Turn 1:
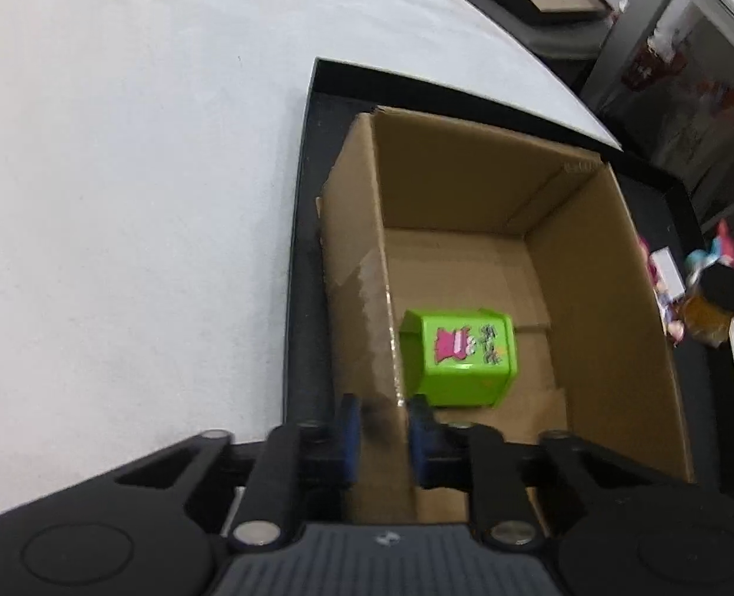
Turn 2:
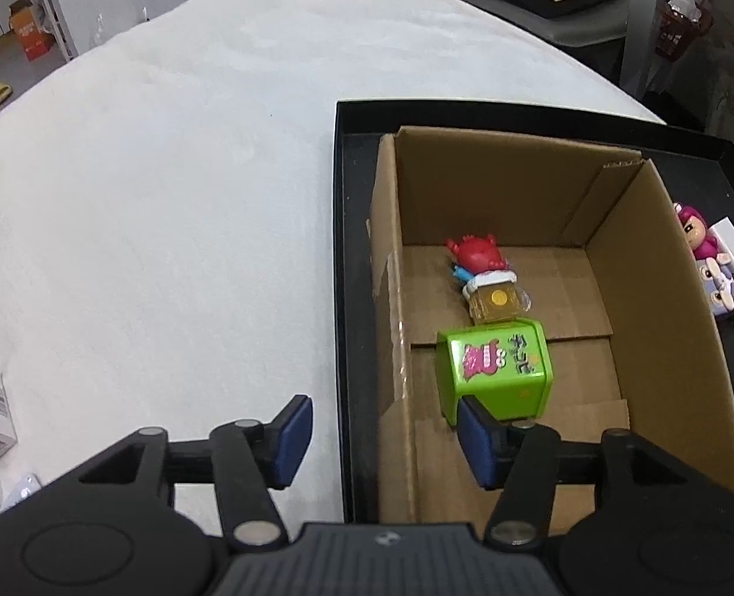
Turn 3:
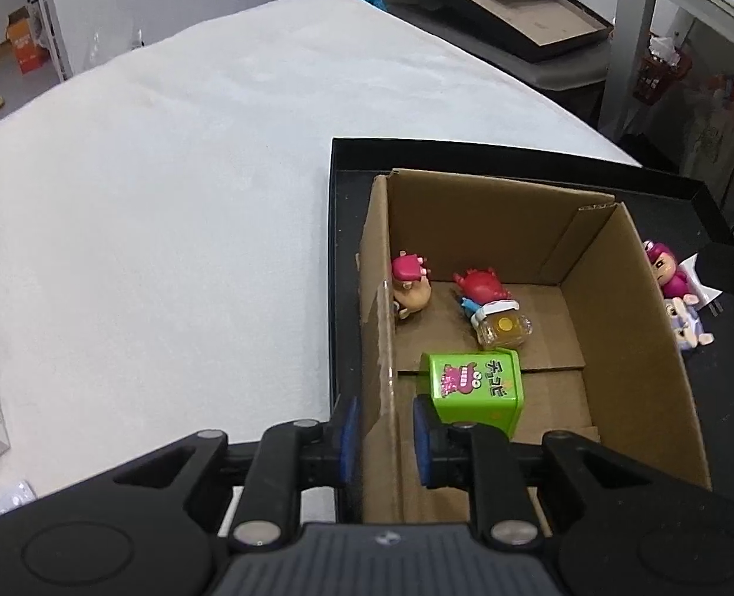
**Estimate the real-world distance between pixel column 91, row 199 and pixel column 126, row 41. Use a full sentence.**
Pixel column 91, row 199 and pixel column 126, row 41 are 1.222 m apart.

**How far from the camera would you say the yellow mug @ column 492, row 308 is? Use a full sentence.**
The z-distance from the camera to the yellow mug @ column 492, row 308 is 0.253 m.

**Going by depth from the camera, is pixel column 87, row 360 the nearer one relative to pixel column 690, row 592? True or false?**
false

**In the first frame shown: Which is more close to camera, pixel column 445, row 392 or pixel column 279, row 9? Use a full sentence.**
Pixel column 445, row 392 and pixel column 279, row 9 differ in depth, and the closer of them is pixel column 445, row 392.

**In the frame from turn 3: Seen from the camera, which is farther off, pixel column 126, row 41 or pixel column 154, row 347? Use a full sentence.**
When pixel column 126, row 41 and pixel column 154, row 347 are compared by camera distance, the farther is pixel column 126, row 41.

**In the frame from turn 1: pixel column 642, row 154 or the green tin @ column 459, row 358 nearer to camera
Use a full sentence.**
Between pixel column 642, row 154 and the green tin @ column 459, row 358, the lens is nearest to the green tin @ column 459, row 358.

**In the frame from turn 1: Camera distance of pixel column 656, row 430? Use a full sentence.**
The distance between the lens and pixel column 656, row 430 is 0.173 m.

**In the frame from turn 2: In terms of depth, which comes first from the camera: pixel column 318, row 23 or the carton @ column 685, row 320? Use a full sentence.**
Between pixel column 318, row 23 and the carton @ column 685, row 320, the one closer to the camera is the carton @ column 685, row 320.

